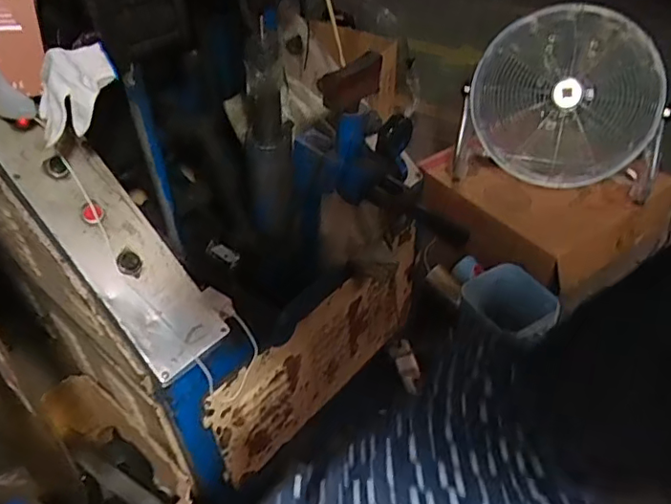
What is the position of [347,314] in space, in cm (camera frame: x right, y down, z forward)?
(2.3, 12.1, 110.0)

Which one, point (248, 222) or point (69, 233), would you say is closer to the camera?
point (69, 233)

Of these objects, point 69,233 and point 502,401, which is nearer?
point 502,401

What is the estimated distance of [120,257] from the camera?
0.819 metres

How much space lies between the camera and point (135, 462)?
106.3 centimetres

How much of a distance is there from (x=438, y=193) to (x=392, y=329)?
59.2 cm

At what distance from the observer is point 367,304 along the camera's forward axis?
3.771 feet

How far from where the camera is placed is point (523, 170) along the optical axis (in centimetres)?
178.7

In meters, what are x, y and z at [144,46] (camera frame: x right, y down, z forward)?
(-0.250, -0.269, 0.703)

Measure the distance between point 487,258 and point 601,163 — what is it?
46.8 centimetres

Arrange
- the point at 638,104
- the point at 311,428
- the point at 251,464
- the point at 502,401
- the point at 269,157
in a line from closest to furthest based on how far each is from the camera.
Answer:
the point at 502,401 → the point at 269,157 → the point at 251,464 → the point at 311,428 → the point at 638,104

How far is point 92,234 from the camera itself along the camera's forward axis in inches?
31.97

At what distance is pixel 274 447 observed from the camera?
1.105 metres

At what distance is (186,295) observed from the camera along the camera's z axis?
0.859 meters

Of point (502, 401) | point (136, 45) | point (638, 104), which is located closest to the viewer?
point (502, 401)

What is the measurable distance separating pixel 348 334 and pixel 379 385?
0.769 feet

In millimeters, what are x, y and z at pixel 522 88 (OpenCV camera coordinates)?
(569, -499, 1689)

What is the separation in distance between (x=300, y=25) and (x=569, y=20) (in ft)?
3.125

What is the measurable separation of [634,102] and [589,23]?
0.262 m

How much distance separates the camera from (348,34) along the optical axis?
55.85 inches

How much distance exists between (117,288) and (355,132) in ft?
1.359

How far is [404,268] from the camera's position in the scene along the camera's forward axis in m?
1.231

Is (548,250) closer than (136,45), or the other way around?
(136,45)
